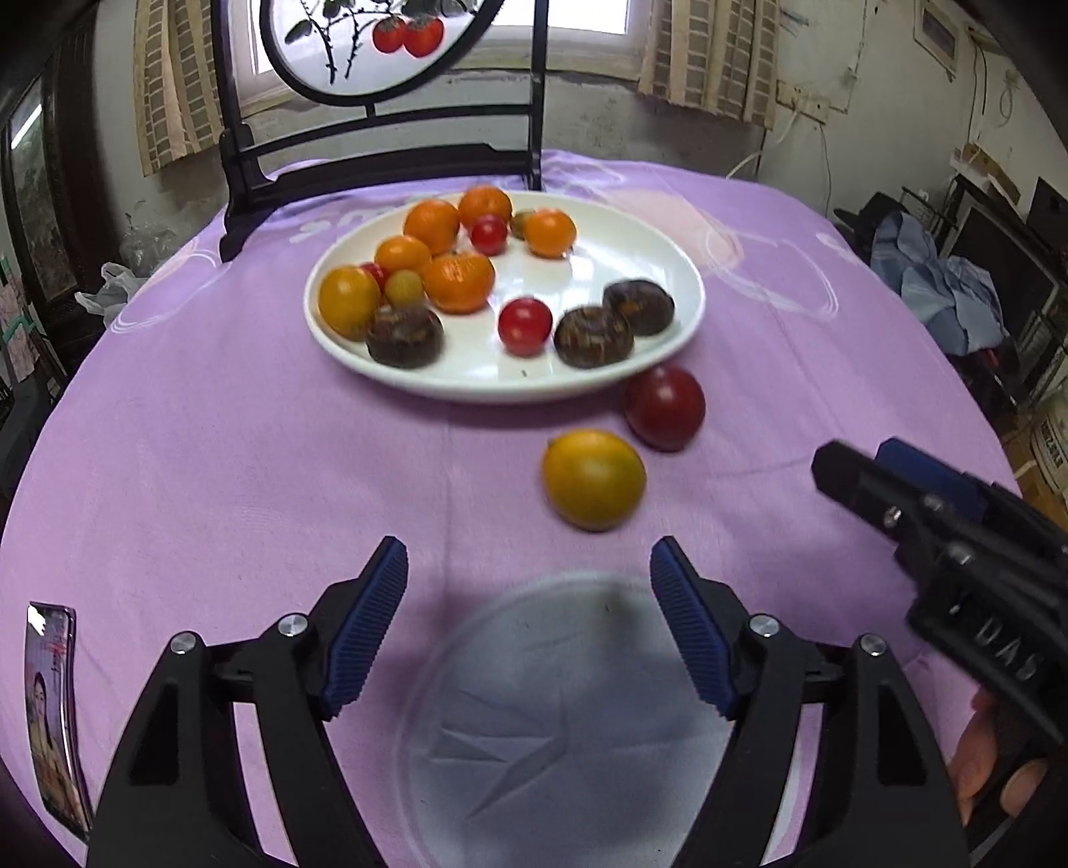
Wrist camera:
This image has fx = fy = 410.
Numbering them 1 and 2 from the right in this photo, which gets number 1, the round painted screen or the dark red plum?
the dark red plum
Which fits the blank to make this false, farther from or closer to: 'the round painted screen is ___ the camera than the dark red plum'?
closer to
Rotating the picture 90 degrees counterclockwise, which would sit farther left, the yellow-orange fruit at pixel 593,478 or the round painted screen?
the round painted screen
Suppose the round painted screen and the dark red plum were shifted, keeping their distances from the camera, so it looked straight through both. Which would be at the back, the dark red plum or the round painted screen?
the round painted screen
